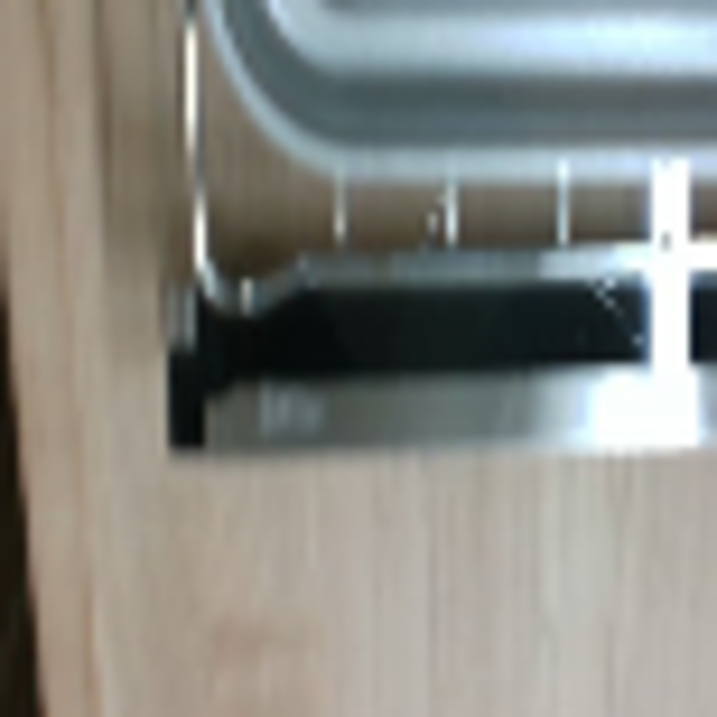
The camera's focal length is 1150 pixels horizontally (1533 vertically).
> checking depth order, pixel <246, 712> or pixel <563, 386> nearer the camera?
pixel <563, 386>
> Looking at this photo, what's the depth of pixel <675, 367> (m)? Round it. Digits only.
0.30
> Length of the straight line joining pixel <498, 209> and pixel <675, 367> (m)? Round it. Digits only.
0.06
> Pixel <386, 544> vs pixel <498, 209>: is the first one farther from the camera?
yes
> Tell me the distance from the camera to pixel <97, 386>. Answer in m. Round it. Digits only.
0.33
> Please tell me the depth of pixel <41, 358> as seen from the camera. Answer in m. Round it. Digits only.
0.33
